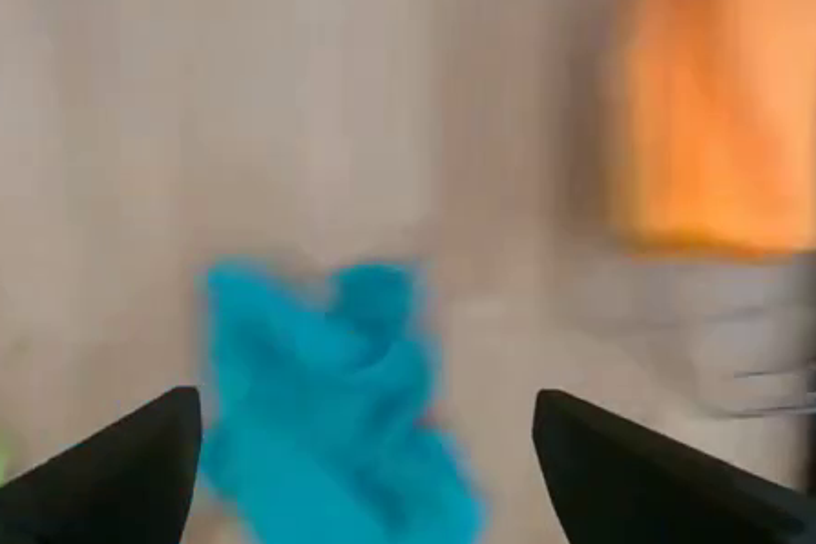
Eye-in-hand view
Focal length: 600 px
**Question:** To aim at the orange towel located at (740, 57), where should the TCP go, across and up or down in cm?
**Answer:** right 15.6 cm; up 7.2 cm

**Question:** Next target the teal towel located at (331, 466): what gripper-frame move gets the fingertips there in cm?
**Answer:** left 0.9 cm; down 12.5 cm; forward 16.9 cm

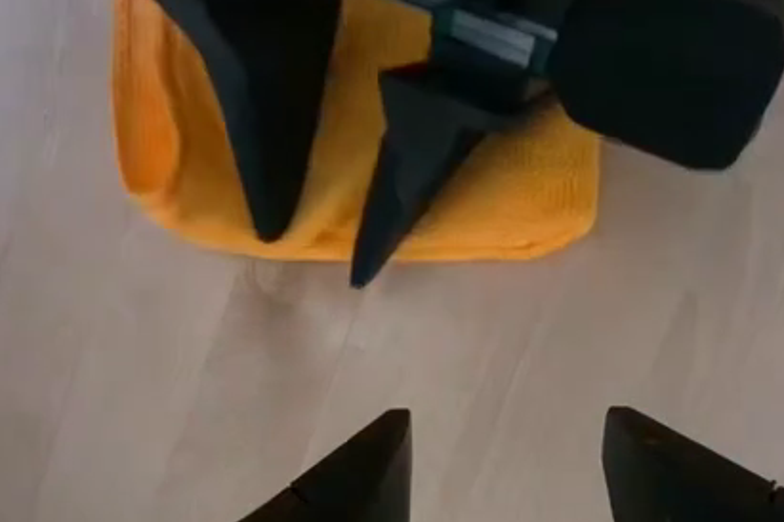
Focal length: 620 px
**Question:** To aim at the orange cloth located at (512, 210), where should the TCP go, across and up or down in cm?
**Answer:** right 1.0 cm; up 2.7 cm

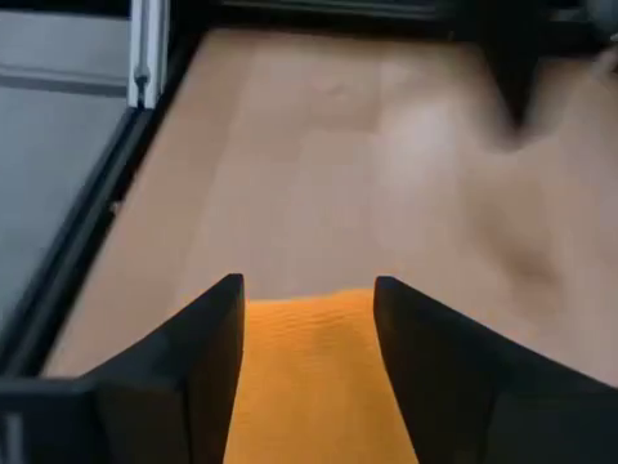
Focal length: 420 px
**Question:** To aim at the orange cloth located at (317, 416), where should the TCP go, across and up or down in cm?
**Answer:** right 0.6 cm; down 6.1 cm

